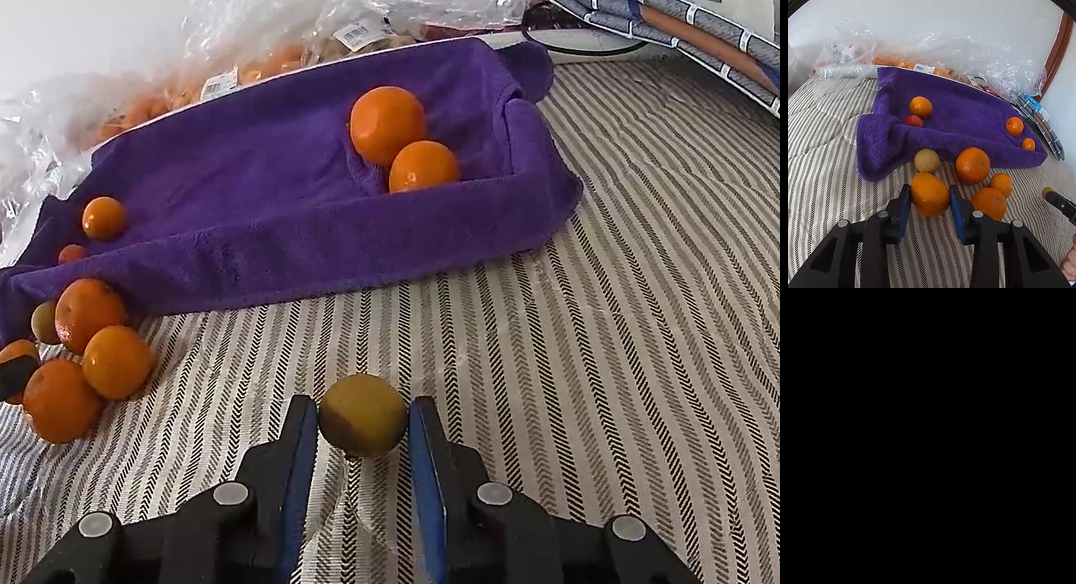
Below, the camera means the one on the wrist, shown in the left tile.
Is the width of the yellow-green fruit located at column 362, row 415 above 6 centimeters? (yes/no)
No.

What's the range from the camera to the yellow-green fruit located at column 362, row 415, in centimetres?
About 11.1 centimeters.

